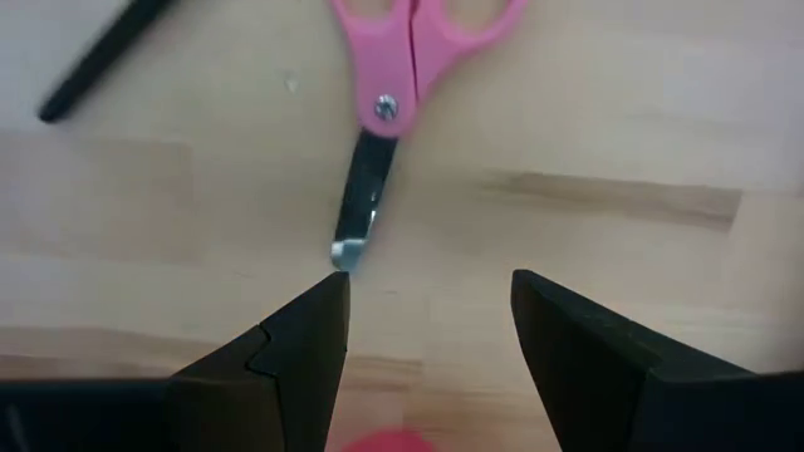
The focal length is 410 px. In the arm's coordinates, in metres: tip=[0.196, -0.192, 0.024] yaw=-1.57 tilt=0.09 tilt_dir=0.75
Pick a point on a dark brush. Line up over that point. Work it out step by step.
Dark brush: pixel (102, 63)
Going straight down, the gripper lands at: (436, 247)
Error right in the image ≈ -0.104 m
Error up in the image ≈ 0.059 m
Image right, in the arm's axes = (cos(yaw), sin(yaw)) = (cos(-1.57), sin(-1.57)) = (0.001, -1.000)
Image up, in the arm's axes = (-sin(yaw), cos(yaw)) = (1.000, 0.001)
Move = error right · image right + error up · image up = -0.104 · (0.001, -1.000) + 0.059 · (1.000, 0.001) = (0.059, 0.104) m
Goal = tip + move = (0.196, -0.192) + (0.059, 0.104) = (0.255, -0.088) m
Distance to move = √(0.059² + 0.104²) = 0.120 m
Lined up before the move (within 0.02 m)? 0.120 ≥ 0.02, so no
